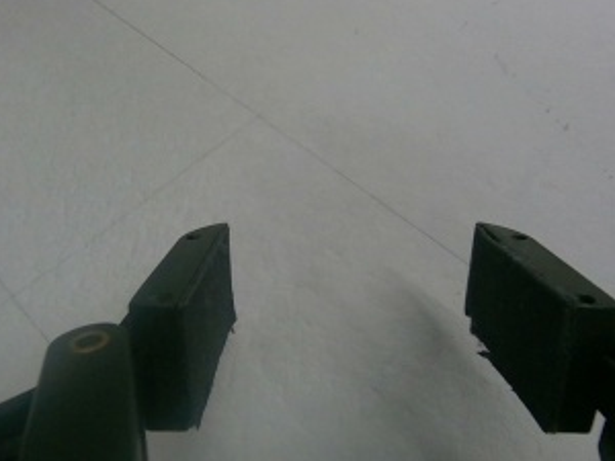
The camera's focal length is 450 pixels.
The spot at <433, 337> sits 4.7 in from the camera.
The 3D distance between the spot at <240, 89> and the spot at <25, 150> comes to 3.0 in.
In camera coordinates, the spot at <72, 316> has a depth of 4.7 in.
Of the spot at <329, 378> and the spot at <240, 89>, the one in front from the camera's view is the spot at <329, 378>.
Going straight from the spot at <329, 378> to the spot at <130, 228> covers 2.9 in.
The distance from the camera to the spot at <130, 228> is 5.3 in.
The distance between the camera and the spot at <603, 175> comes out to 5.8 in.
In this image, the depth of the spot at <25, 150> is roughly 5.9 in.
